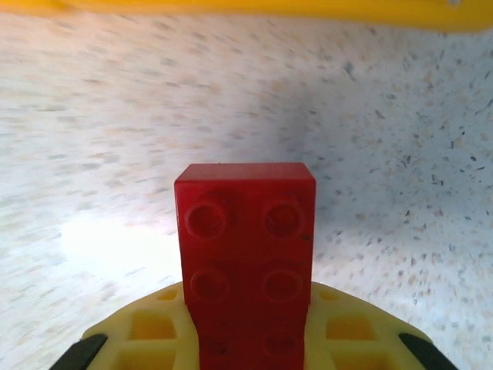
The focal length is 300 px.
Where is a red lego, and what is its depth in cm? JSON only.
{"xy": [247, 215], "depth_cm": 6.7}
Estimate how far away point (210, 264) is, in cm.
7.1
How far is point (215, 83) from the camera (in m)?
0.116
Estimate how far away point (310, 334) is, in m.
0.064
